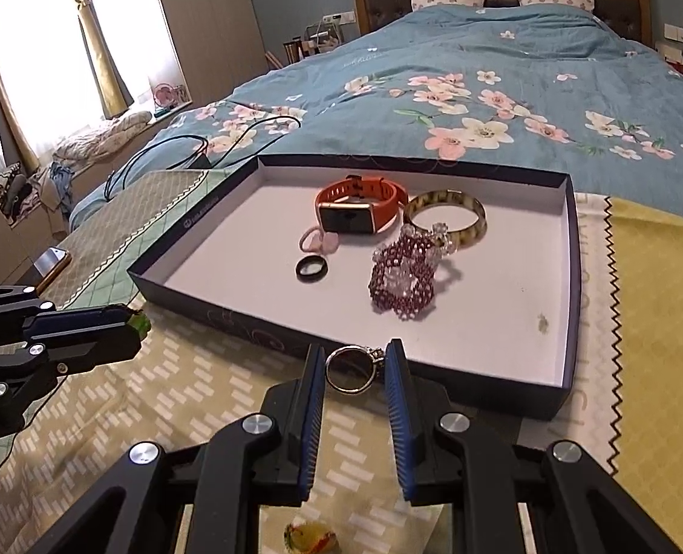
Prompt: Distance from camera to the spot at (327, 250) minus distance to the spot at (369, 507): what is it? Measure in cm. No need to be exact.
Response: 13 cm.

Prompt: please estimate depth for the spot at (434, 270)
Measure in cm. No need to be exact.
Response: 24 cm.

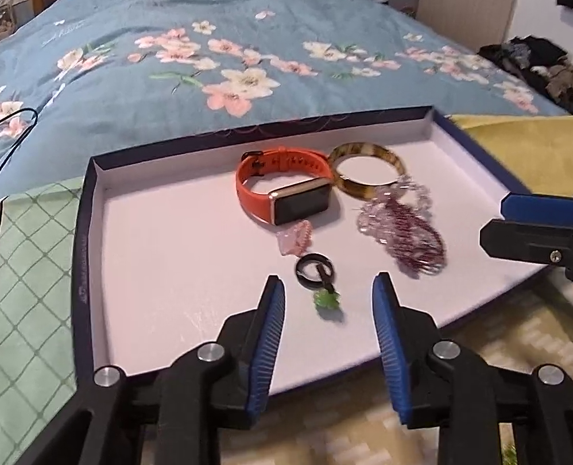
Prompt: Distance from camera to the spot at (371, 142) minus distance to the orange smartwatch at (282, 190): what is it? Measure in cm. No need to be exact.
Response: 8 cm.

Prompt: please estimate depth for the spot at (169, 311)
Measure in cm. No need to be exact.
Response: 18 cm.

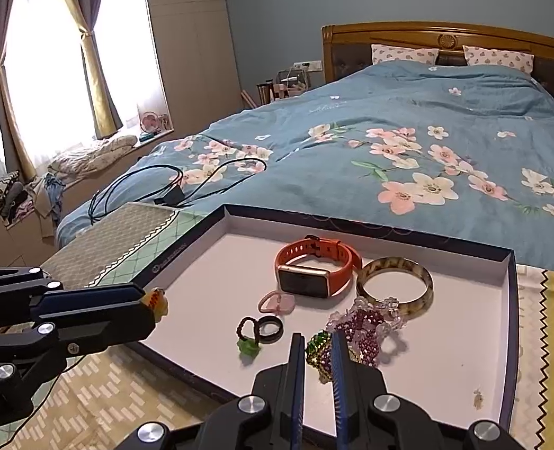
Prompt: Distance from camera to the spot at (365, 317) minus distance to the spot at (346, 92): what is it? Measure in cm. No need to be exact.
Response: -129 cm.

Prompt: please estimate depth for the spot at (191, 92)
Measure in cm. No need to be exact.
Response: 249 cm.

